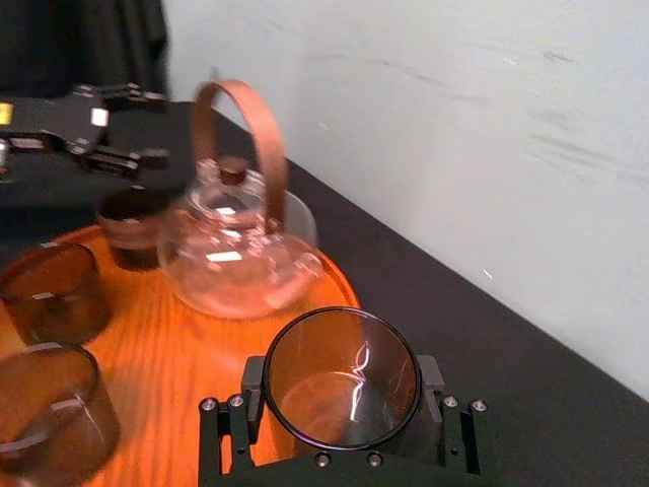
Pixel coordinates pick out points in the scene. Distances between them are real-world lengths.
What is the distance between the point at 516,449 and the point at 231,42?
0.71 m

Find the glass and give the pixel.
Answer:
(342, 377)

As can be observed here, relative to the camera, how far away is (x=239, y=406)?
0.496 feet

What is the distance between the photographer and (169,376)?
29.9 centimetres

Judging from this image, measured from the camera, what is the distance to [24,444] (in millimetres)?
195

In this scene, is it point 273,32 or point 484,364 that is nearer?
point 484,364

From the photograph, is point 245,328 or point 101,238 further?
point 101,238

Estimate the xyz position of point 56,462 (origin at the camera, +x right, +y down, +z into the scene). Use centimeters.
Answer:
(-14.5, 11.4, 21.2)

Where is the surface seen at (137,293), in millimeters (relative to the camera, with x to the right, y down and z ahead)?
(-175, 41, 368)

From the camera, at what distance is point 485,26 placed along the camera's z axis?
334 millimetres

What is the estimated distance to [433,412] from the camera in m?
0.15

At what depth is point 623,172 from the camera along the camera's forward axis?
28.7 centimetres

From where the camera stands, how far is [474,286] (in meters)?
0.41

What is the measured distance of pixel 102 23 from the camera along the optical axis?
0.86m

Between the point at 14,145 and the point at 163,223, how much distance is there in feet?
0.44

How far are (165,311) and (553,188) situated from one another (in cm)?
34.8

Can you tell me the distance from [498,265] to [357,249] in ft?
0.49

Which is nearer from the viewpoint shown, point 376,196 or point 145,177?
point 376,196
